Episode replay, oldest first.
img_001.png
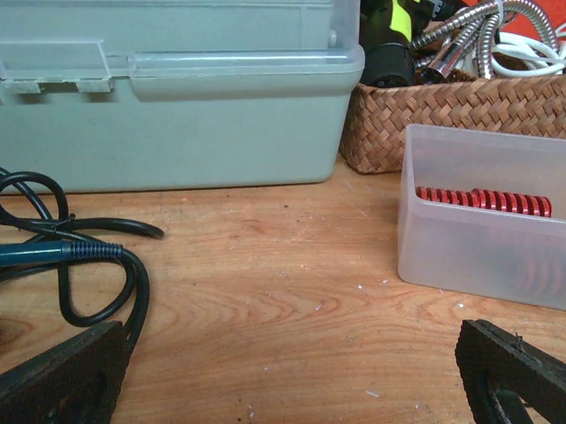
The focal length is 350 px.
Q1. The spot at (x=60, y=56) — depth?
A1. 22.8cm

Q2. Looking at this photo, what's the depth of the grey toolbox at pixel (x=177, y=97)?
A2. 24.9cm

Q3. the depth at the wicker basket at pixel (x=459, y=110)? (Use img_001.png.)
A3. 30.9cm

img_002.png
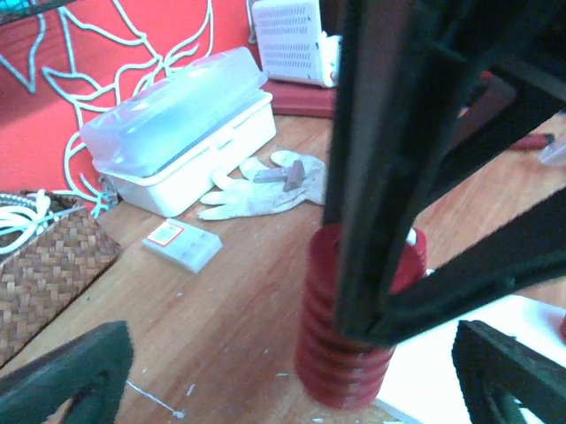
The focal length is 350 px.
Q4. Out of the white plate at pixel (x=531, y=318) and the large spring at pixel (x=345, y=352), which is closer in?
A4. the large spring

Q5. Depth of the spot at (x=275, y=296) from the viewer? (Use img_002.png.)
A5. 33.5cm

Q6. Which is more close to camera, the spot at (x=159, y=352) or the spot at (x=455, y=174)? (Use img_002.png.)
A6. the spot at (x=455, y=174)

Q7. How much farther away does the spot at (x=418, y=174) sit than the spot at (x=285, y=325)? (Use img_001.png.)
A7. 7.1cm

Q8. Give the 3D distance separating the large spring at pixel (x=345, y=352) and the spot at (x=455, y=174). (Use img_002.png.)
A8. 5.9cm

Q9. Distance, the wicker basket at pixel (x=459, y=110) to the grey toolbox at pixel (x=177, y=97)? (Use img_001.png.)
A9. 24.3cm

